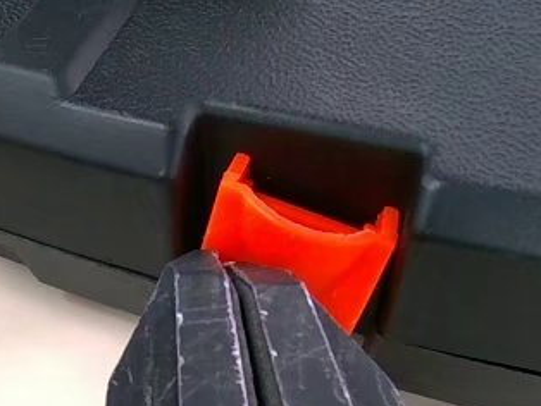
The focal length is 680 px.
Work out how far the small orange latch located at <298, 236> is from the camera's viewpoint. [meters]
0.096 meters
How far off is the point at <522, 6> from whoever took this picture in meters?
0.120 meters
Compute the depth of the point at <233, 265> in camera coordinates. [meters]
0.098 meters
Looking at this photo, is the point at <131, 403> or the point at <407, 295> farther from where the picture was taken?
the point at <407, 295>
Camera-to-point at <21, 403> range in meters?
0.137 meters
I'd like the distance from the camera to the point at <429, 131>. [meters]
0.102 meters
I'd like the distance from the camera to the point at <517, 0>. [meters]
0.121 meters
